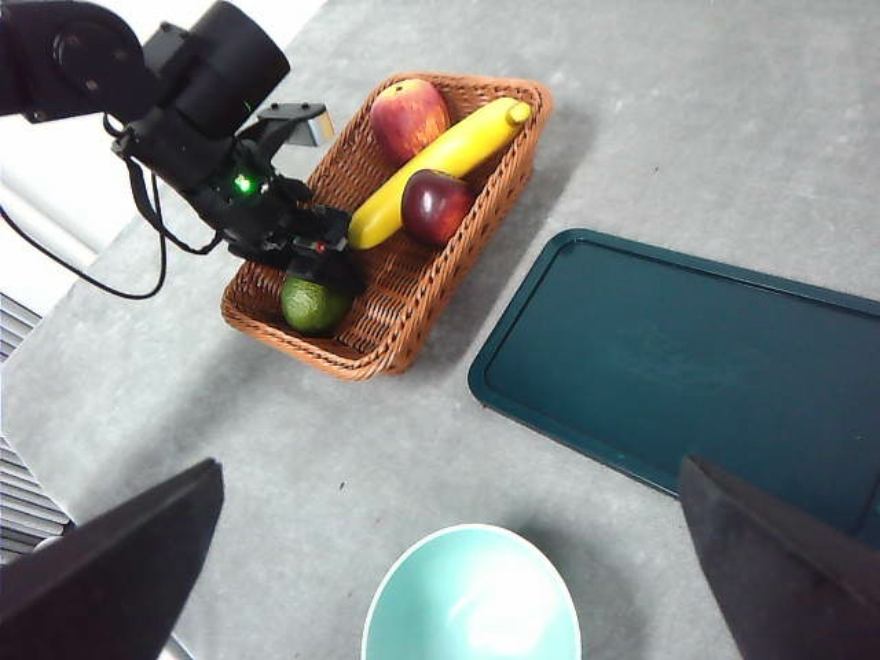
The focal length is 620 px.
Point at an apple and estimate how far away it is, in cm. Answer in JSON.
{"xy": [407, 113], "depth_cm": 54.3}
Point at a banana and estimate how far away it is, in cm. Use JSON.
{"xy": [490, 127], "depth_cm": 50.2}
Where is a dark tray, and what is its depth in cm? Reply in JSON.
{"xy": [640, 354], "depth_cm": 42.4}
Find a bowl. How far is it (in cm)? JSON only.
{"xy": [472, 594], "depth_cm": 38.6}
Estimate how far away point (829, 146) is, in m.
0.452
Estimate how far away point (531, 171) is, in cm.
54.1
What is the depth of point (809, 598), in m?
0.085
